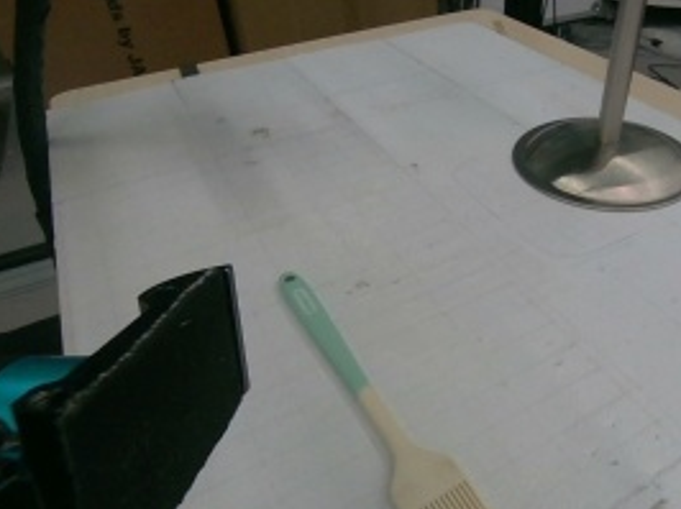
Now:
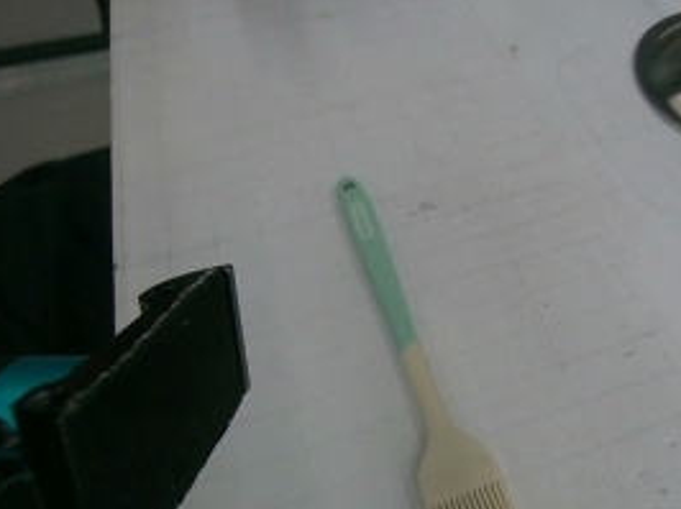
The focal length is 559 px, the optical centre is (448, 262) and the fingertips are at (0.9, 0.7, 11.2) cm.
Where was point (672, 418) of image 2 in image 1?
[607, 404]
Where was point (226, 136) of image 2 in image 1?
[171, 260]
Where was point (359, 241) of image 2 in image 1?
[305, 318]
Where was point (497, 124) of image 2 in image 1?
[411, 217]
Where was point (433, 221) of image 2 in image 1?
[369, 294]
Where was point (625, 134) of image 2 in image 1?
[517, 209]
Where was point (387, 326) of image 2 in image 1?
[340, 380]
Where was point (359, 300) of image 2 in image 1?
[312, 365]
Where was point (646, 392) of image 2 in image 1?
[580, 389]
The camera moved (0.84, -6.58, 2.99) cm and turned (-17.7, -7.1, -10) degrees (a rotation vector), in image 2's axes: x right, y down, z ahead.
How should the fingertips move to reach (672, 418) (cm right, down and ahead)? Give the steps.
Match in image 1: (607, 404)
Lens distortion: small
Corrected for the turn = (607, 404) rotated by (17.7, 7.1, 10) degrees = (665, 263)
Shift in y = 263 − 418 = -155 px
Pixels from centre = 263 − 262 = 1 px
Depth = (focal length × move down − pixels from centre × move ahead) / shift = (559 × (-6.58) − 1 × 2.99) / (-155) = (-3678.22 − 2.99) / (-155) = -3681.21 / (-155) = 23.7 cm
Right of the camera = (x − centre x) × depth / focal length = (672 − 448) × 23.7 / 559 = 9.5 cm
Down from the camera = (y − centre y) × depth / focal length = (418 − 262) × 23.7 / 559 = 6.6 cm
Offset = (right, down, depth) − fingertips = (9.5, 6.6, 23.7) − (0.9, 0.7, 11.2) = (8.6, 5.9, 12.5) cm
Between the fingers? no
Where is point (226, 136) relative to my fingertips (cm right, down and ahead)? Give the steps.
Match in image 1: (171, 260)
Lens distortion: small
Corrected for the turn = (171, 260) rotated by (17.7, 7.1, 10) degrees = (258, 43)
Shift in y = 43 − 136 = -93 px
Pixels from centre = 43 − 262 = -219 px
Depth = (focal length × move down − pixels from centre × move ahead) / shift = (559 × (-6.58) − (-219) × 2.99) / (-93) = (-3678.22 − (-654.81)) / (-93) = -3023.41 / (-93) = 32.5 cm
Right of the camera = (x − centre x) × depth / focal length = (226 − 448) × 32.5 / 559 = -12.9 cm
Down from the camera = (y − centre y) × depth / focal length = (136 − 262) × 32.5 / 559 = -7.3 cm
Offset = (right, down, depth) − fingertips = (-12.9, -7.3, 32.5) − (0.9, 0.7, 11.2) = (-13.8, -8.0, 21.3) cm
Between the fingers? no
